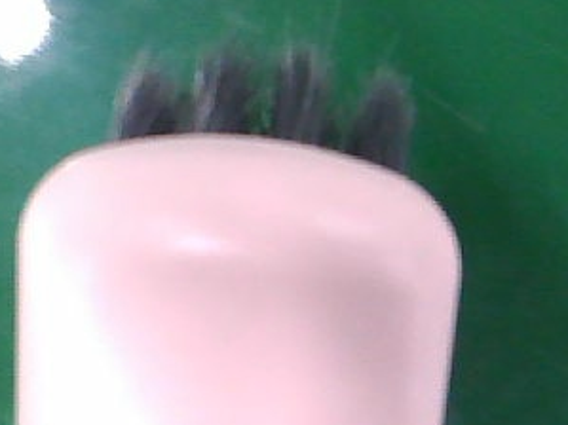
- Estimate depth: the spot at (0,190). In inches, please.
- Around 8.5 in.
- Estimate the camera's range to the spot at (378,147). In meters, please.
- Maybe 0.200 m.
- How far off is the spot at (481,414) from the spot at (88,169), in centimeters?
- Looks like 16.8 cm.
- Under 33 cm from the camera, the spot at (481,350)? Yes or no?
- Yes
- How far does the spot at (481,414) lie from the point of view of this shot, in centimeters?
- It's roughly 23.0 cm from the lens.
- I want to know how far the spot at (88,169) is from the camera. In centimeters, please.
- Close to 8.5 cm.
